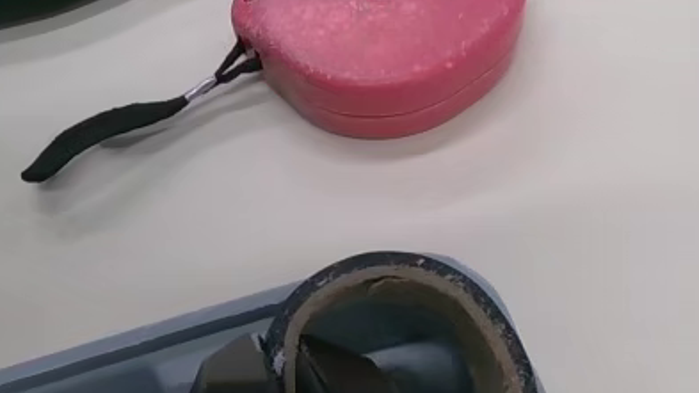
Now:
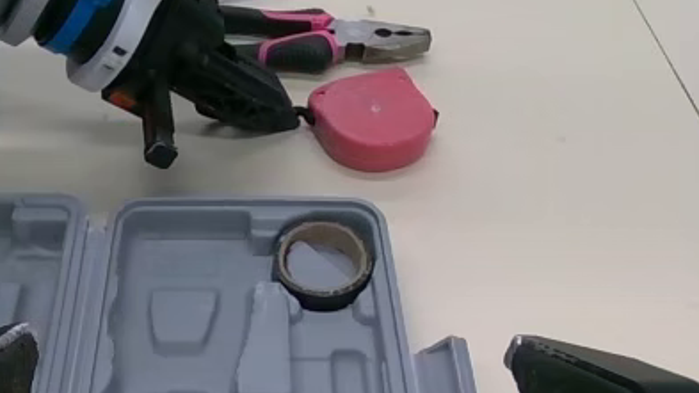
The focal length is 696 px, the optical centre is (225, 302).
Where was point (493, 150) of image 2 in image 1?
out of view
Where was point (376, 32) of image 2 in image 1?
out of view
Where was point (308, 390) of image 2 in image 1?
out of view
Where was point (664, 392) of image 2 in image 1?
on the gripper
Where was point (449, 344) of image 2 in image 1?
out of view
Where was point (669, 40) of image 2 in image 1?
out of view
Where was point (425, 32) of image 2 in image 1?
out of view
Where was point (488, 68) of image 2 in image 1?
out of view
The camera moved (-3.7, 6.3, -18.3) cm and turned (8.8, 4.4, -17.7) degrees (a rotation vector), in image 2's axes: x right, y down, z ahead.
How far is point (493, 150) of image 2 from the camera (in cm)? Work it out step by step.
Same point in image 1: out of view, so can't triangulate
Depth ≈ 35.0 cm
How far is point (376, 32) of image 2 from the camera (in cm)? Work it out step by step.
Same point in image 1: out of view, so can't triangulate
Depth ≈ 38.7 cm
